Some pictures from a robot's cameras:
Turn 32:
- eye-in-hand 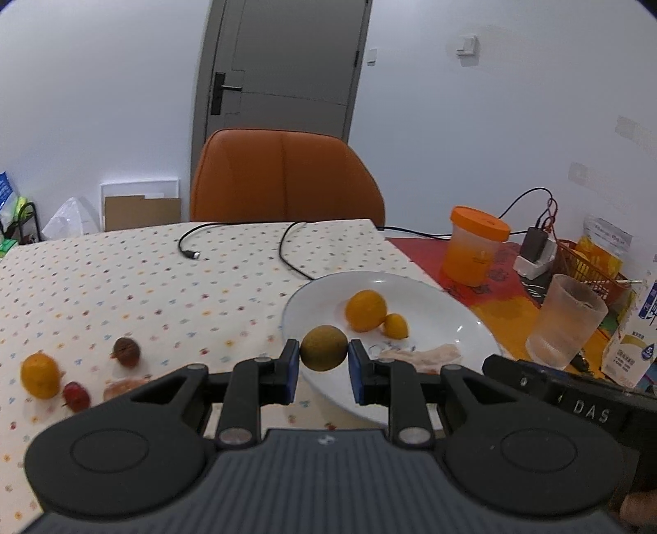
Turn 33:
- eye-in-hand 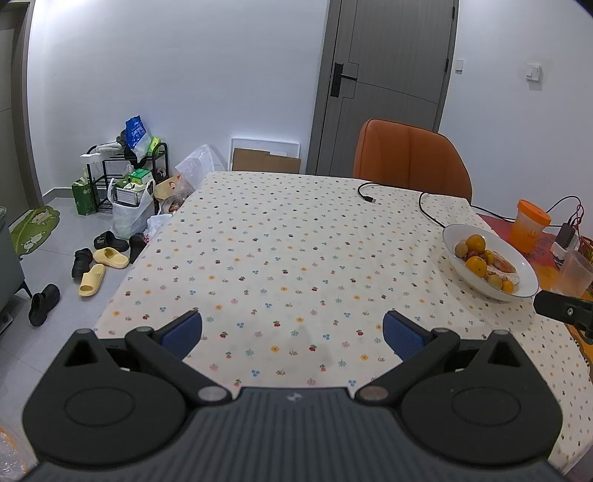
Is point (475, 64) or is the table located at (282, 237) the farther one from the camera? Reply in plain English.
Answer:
Point (475, 64) is more distant.
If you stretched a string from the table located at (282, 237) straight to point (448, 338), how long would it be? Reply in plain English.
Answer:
Approximately 34.7 cm.
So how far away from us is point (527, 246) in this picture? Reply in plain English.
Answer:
I'd estimate 49.2 cm.
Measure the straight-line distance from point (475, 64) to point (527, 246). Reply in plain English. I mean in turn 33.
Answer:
Looks like 136.8 cm.
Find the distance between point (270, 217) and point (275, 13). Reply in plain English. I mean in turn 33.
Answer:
Close to 160.6 cm.
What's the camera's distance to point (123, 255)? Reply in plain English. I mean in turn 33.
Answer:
139.8 cm.
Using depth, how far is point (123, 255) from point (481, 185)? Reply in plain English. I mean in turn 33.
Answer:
approx 206.5 cm
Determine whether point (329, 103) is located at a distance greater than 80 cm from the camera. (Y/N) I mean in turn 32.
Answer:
Y
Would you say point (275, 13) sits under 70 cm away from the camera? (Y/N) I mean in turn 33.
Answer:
N
